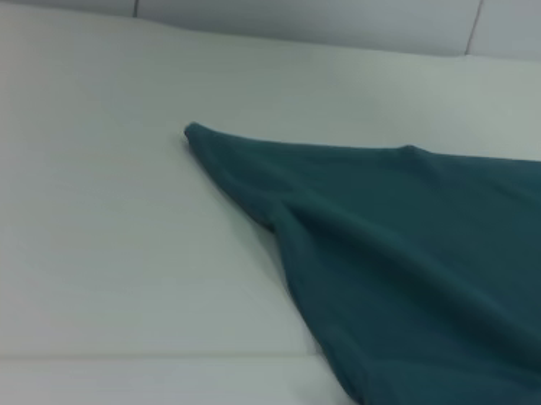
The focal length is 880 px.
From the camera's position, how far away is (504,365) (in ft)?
1.399

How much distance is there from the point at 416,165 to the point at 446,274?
0.179 meters

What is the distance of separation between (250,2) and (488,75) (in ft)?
0.881

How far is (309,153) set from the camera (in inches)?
24.76

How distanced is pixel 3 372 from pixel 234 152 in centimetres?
27.3

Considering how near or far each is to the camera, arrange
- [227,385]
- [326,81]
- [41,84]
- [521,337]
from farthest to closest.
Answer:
[326,81], [41,84], [521,337], [227,385]

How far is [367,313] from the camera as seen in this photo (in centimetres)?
44.5

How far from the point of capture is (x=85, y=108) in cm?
64.7

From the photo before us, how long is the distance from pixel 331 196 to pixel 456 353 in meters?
0.166

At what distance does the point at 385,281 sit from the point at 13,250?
197mm

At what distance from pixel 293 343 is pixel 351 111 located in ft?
1.258

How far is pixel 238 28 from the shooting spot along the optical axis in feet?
3.064

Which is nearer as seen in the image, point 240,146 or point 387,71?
point 240,146

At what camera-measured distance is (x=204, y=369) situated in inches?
15.03

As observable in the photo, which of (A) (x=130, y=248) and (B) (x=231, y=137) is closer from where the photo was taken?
(A) (x=130, y=248)

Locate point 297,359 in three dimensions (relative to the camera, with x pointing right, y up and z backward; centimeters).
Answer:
(1.3, -7.3, -40.5)

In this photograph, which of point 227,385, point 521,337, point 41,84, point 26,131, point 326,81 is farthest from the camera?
point 326,81

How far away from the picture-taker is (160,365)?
1.242 feet

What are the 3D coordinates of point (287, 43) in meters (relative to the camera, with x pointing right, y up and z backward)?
(0.018, 0.168, -0.936)

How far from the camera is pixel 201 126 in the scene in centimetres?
61.8

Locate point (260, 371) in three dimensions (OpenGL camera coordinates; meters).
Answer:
(-0.005, -0.075, -0.391)

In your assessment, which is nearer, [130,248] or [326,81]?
[130,248]

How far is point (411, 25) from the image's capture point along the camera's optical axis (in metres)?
0.993
